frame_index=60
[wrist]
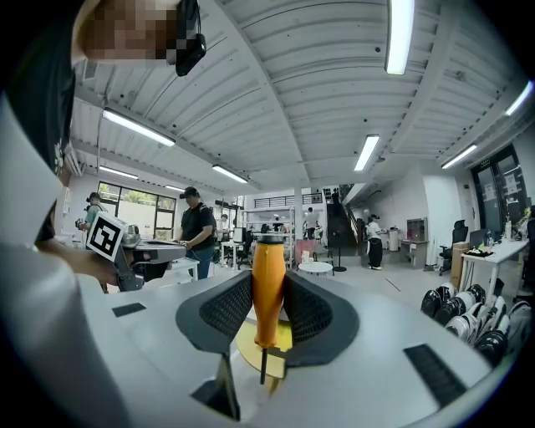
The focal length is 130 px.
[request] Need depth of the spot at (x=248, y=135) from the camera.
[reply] 2.21 metres.
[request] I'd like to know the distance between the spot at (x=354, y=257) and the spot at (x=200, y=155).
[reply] 5.08 metres.
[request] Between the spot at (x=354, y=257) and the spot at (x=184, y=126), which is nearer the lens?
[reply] The spot at (x=184, y=126).
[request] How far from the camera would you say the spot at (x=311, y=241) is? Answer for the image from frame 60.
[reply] 3.76 metres.
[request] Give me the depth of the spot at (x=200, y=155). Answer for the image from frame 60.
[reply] 2.57 metres.
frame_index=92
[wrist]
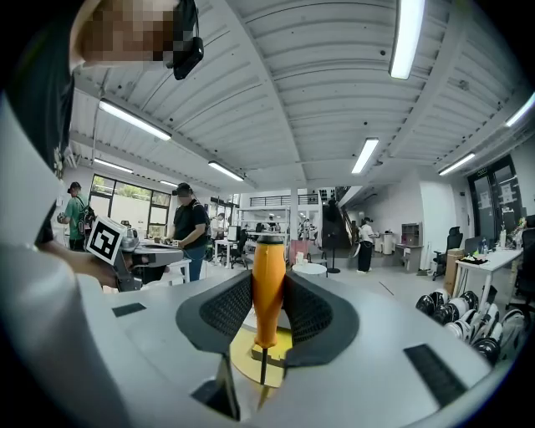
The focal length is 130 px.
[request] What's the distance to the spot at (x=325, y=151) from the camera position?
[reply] 2.52 metres.
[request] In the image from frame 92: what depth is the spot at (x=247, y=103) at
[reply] 1.49 metres.
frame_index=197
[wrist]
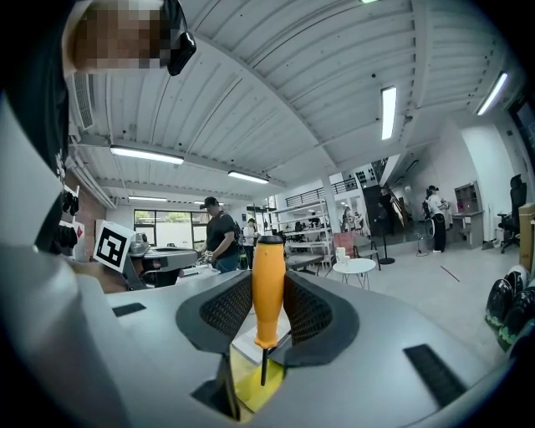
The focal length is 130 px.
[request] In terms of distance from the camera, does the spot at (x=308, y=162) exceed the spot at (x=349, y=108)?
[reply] Yes.
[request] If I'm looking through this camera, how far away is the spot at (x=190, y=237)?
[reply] 5.80 metres.
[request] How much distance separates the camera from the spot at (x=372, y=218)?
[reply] 4.08 metres.
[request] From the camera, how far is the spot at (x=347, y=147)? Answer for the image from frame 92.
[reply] 2.27 metres.
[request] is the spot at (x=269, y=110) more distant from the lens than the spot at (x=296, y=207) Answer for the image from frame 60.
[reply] No.
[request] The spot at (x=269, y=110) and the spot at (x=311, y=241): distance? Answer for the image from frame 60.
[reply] 3.53 metres.
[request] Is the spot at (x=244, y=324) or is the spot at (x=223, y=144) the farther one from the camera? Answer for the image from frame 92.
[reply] The spot at (x=223, y=144).
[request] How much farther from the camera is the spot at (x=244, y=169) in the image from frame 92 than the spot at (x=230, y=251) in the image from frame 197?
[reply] 2.00 metres.
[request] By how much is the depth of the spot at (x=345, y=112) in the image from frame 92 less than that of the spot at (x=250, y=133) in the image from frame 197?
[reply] 0.65 metres.
